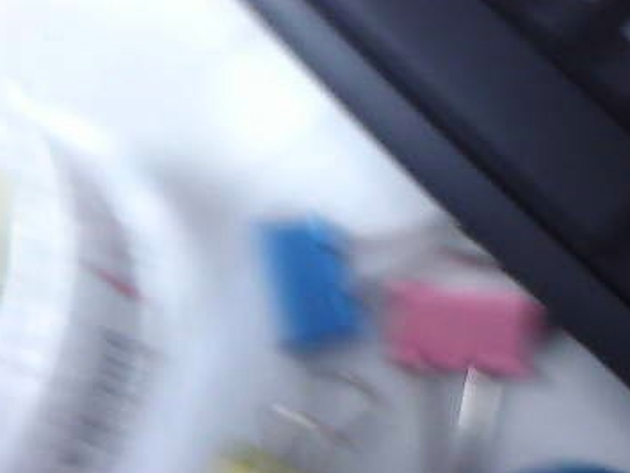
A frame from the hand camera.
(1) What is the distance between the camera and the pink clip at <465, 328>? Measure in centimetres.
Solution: 15.2 cm
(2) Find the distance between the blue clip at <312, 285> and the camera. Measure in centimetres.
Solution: 15.8 cm
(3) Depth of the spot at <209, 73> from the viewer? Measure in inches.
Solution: 7.2 in
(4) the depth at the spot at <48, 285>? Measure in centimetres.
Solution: 17.1 cm
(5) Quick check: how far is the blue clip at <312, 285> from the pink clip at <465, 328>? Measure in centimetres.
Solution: 3.1 cm
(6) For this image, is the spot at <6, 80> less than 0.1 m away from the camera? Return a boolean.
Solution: false
